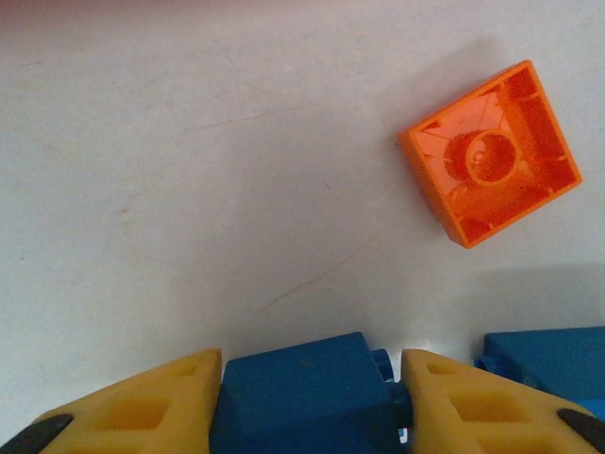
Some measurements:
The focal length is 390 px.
Q1. What's the z-distance of the spot at 542,286 from the camera, in millimetres?
A1. It's 108 millimetres away.

Q2. Judging from the image, how far is the blue lego at pixel 302,406 from the upside-down orange square lego at pixel 491,153, in millimetres?
A2. Estimated: 72 millimetres.

Q3. Measure how far the spot at 227,207 and the spot at 473,414 are from each other. Use millimetres.
A3. Straight line: 69 millimetres.

Q4. Can you tell how far the spot at 8,15 is from the camera, in millimetres?
A4. Depth: 89 millimetres.

Q5. What's the camera's distance to the blue lego at pixel 302,406, in millimetres?
A5. That's 81 millimetres.

